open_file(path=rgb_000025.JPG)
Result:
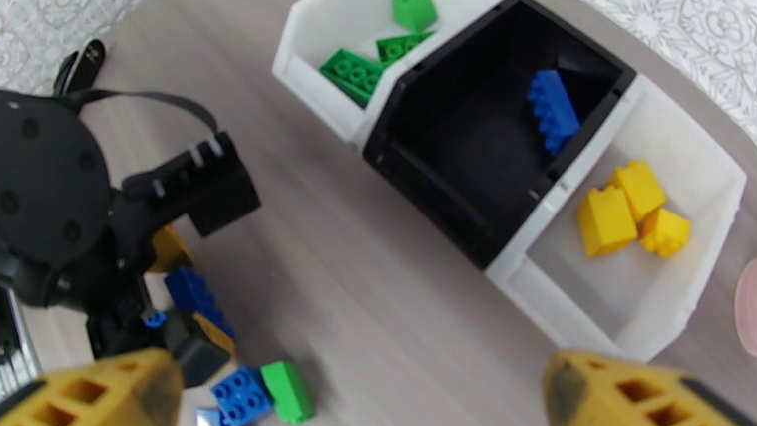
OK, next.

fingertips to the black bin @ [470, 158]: 252 millimeters
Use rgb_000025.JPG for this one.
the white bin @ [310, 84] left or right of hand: left
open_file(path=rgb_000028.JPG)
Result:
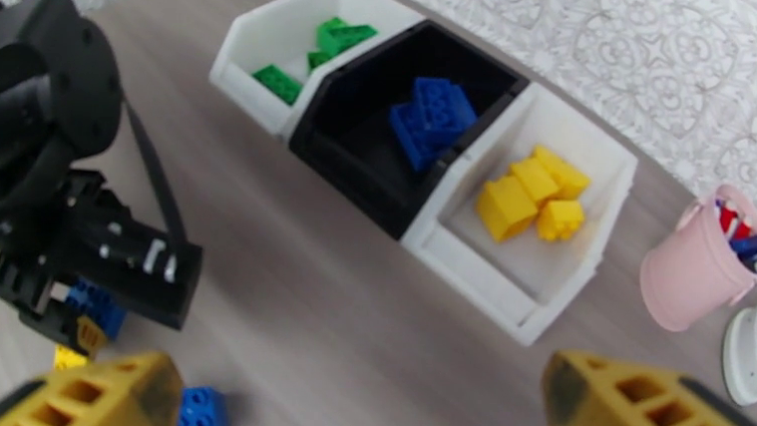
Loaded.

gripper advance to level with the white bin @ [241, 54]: 340 millimeters
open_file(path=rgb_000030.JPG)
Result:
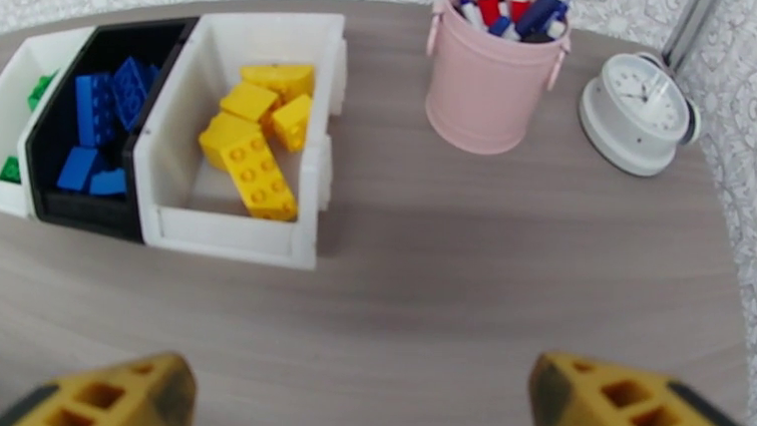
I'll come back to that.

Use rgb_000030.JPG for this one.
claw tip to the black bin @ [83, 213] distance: 265 millimeters
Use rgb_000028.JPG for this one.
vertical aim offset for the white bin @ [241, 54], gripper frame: up: 14 millimeters
